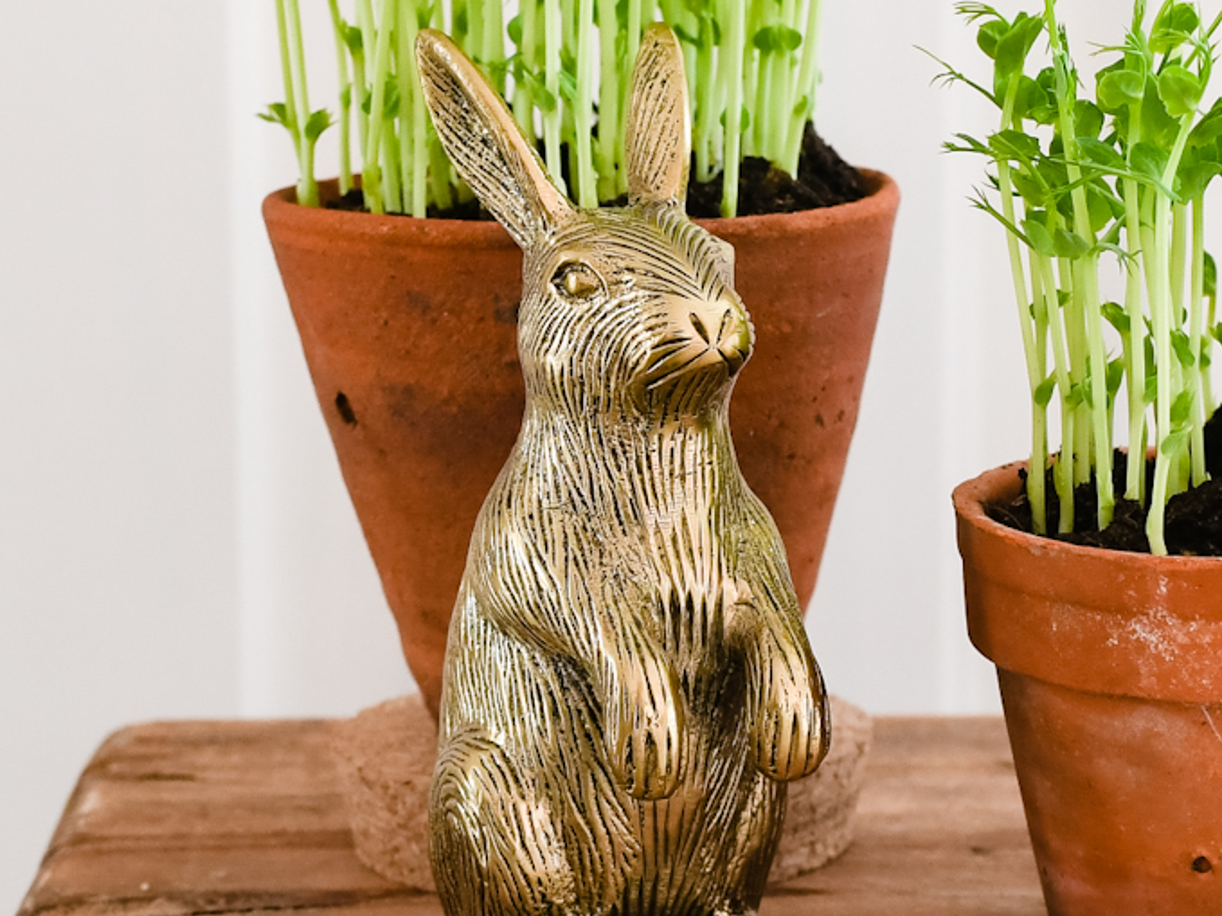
Give me the depth of the gold rabbit figurine located at (621, 623).
a: 33 centimetres
b: 15 centimetres
c: 158 centimetres
d: 72 centimetres
Answer: d
what is distance of the terracotta pot rim located at (495, 231) to the camera
a: 38 centimetres
b: 77 centimetres
Answer: b
Give the depth of the small terracotta pot located at (459, 375) relative to the camera.
a: 78 centimetres
b: 43 centimetres
Answer: a
The spot at (1150, 821) and the gold rabbit figurine located at (621, 623): distance?
a: 1 centimetre
b: 9 centimetres
c: 2 centimetres
d: 4 centimetres
Answer: b
depth of the spot at (558, 484)
a: 40 centimetres
b: 133 centimetres
c: 73 centimetres
d: 244 centimetres
Answer: c
camera to the spot at (1102, 817) distance pls
a: 74 centimetres
b: 159 centimetres
Answer: a
